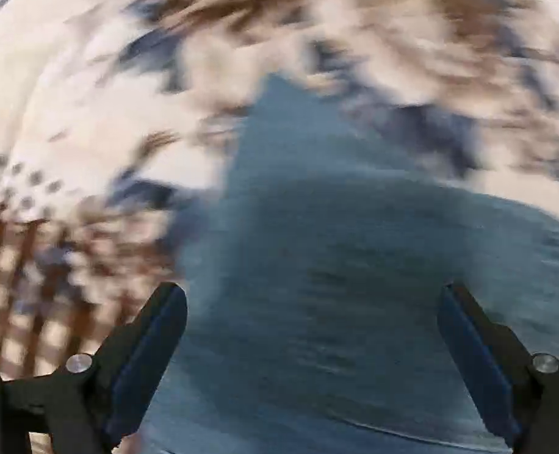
Query: how far apart pixel (x=284, y=77) and the floral bedspread near (x=74, y=63)
Use millimetres. Use a full sentence.
Result: A straight line from pixel (x=284, y=77) to the floral bedspread near (x=74, y=63) would be 161 mm long.
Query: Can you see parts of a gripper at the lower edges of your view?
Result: Yes, I can see a dark gripper finger at each lower side of the view.
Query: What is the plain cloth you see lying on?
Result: The plain cloth is lying on a light fabric with a brown and dark blue pattern.
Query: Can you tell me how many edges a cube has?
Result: A cube has twelve edges.
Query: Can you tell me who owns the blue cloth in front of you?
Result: I can't tell who owns the blue cloth from a photo.
